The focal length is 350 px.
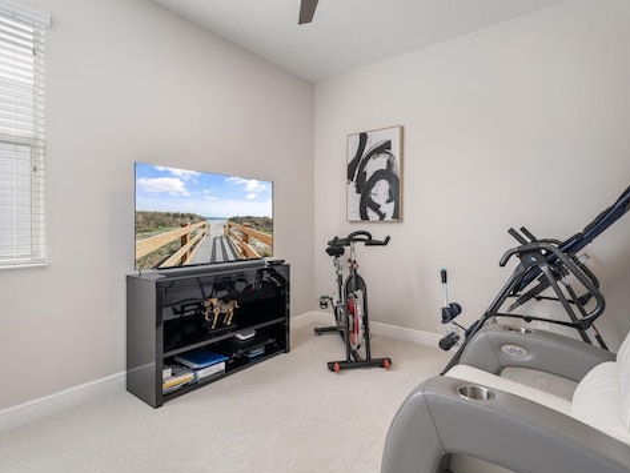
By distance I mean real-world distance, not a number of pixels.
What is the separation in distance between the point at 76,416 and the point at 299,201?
2.48 m

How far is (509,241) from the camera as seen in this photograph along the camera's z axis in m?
2.70

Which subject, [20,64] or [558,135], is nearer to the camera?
[20,64]

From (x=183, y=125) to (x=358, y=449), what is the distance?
8.06 ft

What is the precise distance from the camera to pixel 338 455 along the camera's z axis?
168cm

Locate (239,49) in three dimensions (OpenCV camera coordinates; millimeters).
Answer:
(-666, -1659, 3083)

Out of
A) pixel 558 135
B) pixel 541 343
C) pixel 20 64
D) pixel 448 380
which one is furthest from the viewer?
pixel 558 135

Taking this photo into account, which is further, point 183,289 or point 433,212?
point 433,212

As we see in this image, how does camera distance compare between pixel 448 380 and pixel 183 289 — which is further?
pixel 183 289

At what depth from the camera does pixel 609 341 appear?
2.37 m

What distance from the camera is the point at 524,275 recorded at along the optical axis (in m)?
2.17

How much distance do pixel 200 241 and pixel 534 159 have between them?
2.60 meters

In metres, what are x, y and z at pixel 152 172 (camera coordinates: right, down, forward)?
(-1.06, -0.42, 2.31)

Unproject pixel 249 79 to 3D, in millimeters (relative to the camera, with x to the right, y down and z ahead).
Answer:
(-589, -1442, 3179)

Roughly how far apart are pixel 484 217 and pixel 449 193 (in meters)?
0.36

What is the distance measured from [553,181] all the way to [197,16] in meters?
2.97

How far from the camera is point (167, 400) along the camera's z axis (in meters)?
2.19

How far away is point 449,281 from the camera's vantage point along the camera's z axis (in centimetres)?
300

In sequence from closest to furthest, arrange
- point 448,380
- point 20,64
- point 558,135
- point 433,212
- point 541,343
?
point 448,380, point 541,343, point 20,64, point 558,135, point 433,212

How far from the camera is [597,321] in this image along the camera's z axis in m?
2.40

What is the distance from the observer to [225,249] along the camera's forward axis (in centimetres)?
276

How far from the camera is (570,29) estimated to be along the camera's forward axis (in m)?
2.40

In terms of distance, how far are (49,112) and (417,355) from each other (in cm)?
307
